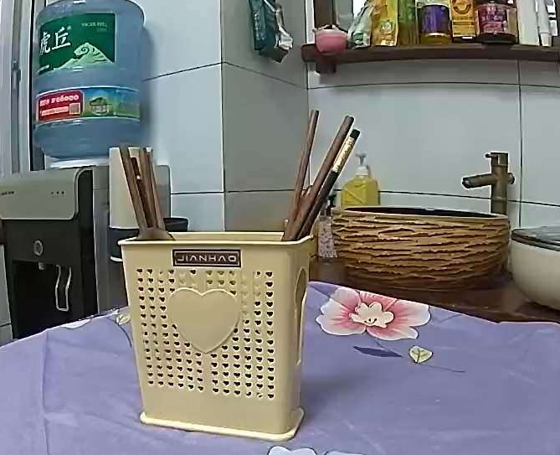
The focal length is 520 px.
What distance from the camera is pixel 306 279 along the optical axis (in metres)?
0.391

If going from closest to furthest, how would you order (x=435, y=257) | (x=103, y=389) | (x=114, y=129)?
(x=103, y=389) < (x=435, y=257) < (x=114, y=129)

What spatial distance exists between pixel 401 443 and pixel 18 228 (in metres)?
1.032

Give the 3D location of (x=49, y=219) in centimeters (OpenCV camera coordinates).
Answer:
(-48.7, -3.4, 102.9)

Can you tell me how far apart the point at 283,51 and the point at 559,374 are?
3.319 ft

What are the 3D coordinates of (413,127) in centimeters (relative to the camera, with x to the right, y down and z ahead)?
(35.3, -27.5, 133.3)

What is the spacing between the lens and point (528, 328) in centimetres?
58.7

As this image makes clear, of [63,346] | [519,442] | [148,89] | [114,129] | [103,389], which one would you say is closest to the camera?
[519,442]

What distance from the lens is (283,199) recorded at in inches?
54.09

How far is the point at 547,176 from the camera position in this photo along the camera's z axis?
1164 millimetres

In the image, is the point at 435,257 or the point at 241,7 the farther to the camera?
the point at 241,7

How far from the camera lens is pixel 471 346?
0.580 metres

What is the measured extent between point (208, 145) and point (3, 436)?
88.7 centimetres

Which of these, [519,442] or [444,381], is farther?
[444,381]

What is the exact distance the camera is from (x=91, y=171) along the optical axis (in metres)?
1.013

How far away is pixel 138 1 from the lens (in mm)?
1243

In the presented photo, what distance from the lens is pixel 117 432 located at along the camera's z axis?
381mm

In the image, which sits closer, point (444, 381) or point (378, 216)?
point (444, 381)

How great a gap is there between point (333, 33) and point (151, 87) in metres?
0.497

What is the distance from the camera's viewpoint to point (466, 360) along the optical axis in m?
0.537

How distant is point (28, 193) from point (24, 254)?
149mm

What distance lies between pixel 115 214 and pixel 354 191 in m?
0.622

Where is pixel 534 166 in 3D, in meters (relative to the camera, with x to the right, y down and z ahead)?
(0.630, -0.180, 1.179)
